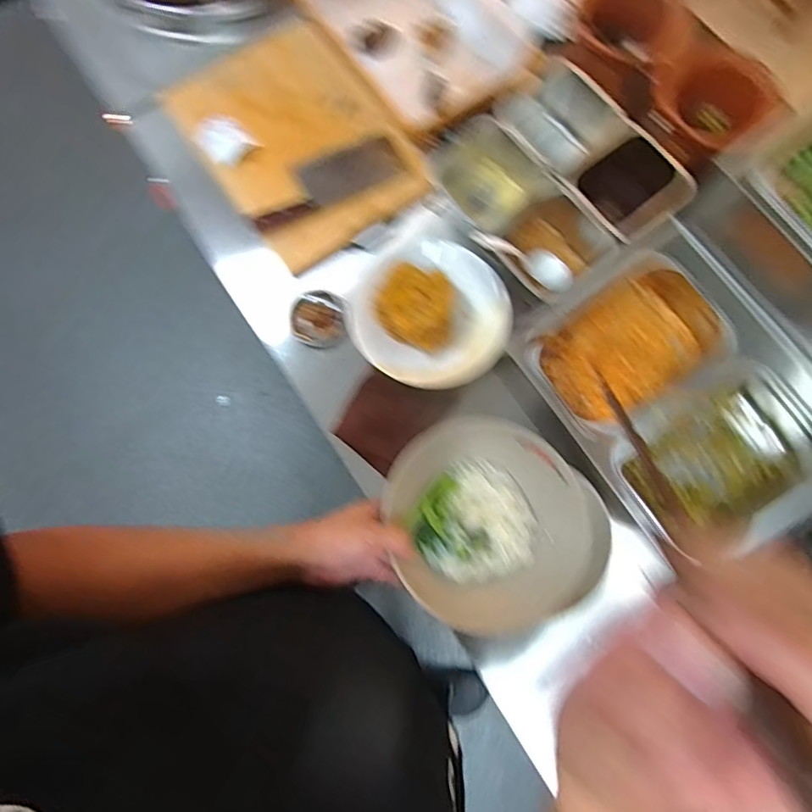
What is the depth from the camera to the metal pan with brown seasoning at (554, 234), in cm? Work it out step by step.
Edge pixels: (517, 281), (595, 211)
True size across the line of sight ~ 15.4 cm
Apparent size = sqrt((595 - 517)**2 + (281 - 211)**2) = 105 px
Focal length ~ 510 px
Depth = focal length * true size / apparent size = 510 * 15.4 / 105 = 74.8 cm
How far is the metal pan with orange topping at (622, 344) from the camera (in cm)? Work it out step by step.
Edge pixels: (557, 399), (701, 291)
True size across the line of sight ~ 24.5 cm
Apparent size = sqrt((701 - 557)**2 + (399 - 291)**2) = 180 px
Depth = focal length * true size / apparent size = 510 * 24.5 / 180 = 69.4 cm
